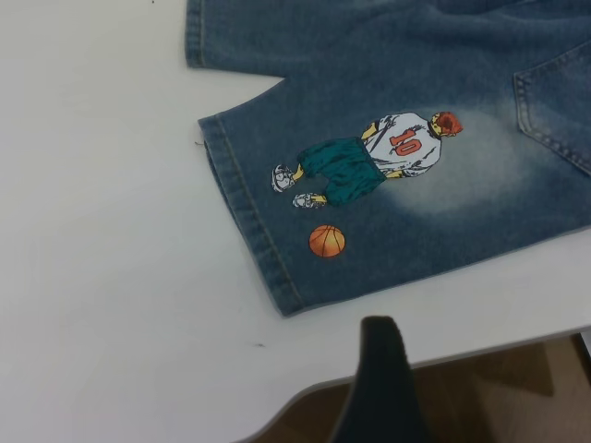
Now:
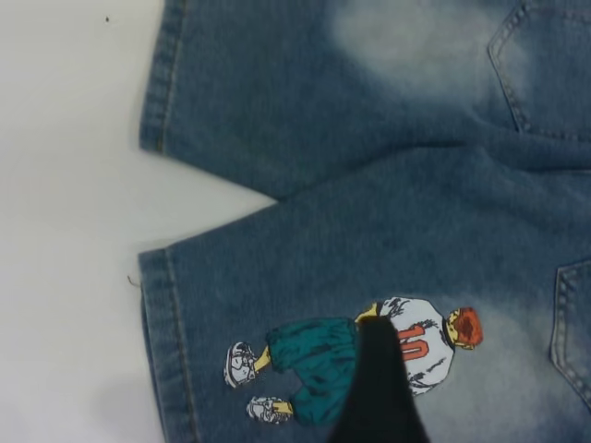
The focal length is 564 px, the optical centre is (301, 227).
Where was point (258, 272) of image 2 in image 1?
[283, 122]
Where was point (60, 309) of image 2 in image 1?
[154, 165]
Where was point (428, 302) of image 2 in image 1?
[413, 113]
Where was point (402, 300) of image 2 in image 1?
[393, 116]
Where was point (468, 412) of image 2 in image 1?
[461, 177]
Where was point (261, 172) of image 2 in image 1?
[273, 62]
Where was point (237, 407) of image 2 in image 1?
[286, 202]
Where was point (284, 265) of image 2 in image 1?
[301, 114]
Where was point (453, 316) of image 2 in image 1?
[435, 117]
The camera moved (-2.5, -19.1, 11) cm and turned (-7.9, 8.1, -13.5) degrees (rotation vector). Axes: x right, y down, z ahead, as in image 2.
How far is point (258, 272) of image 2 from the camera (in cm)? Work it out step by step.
Match in image 1: (283, 122)
Lens distortion: small
Without the rotation = (283, 122) rotated by (7.9, -8.1, 13.5) degrees = (237, 27)
Parallax in y = 27 - 272 = -245 px
Pixels from centre = 27 - 227 = -200 px
Depth = (focal length * move down - pixels from centre * move ahead) / parallax = (564 * (-19.1) - (-200) * 11) / (-245) = (-10772.4 - (-2200)) / (-245) = -8572.4 / (-245) = 35.0 cm
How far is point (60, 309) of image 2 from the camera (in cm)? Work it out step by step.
Match in image 1: (154, 165)
Lens distortion: small
Without the rotation = (154, 165) rotated by (7.9, -8.1, 13.5) degrees = (90, 35)
Parallax in y = 35 - 309 = -274 px
Pixels from centre = 35 - 227 = -192 px
Depth = (focal length * move down - pixels from centre * move ahead) / parallax = (564 * (-19.1) - (-192) * 11) / (-274) = (-10772.4 - (-2112)) / (-274) = -8660.4 / (-274) = 31.6 cm
